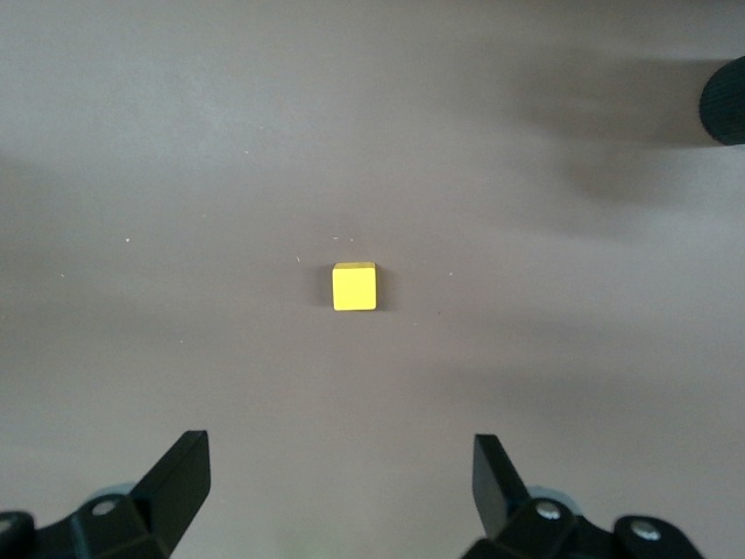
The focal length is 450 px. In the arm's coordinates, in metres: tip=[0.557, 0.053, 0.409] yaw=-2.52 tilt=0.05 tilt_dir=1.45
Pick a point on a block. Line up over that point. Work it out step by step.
Block: at (355, 288)
Going straight down, the gripper lands at: (374, 285)
Offset right in the picture ≈ -0.022 m
Offset up in the picture ≈ -0.004 m
Picture right, in the arm's axes = (cos(yaw), sin(yaw)) = (cos(-2.52), sin(-2.52)) = (-0.813, -0.582)
Picture up, in the arm's axes = (-sin(yaw), cos(yaw)) = (0.582, -0.813)
Move = offset right × picture right + offset up × picture up = -0.022 × (-0.813, -0.582) + (-0.004) × (0.582, -0.813) = (0.016, 0.016) m
Target = tip + move = (0.557, 0.053) + (0.016, 0.016) = (0.573, 0.069) m
Distance to move = √(0.016² + 0.016²) = 0.023 m
Lined up to begin with (within 0.02 m)? 0.023 ≥ 0.02, so no
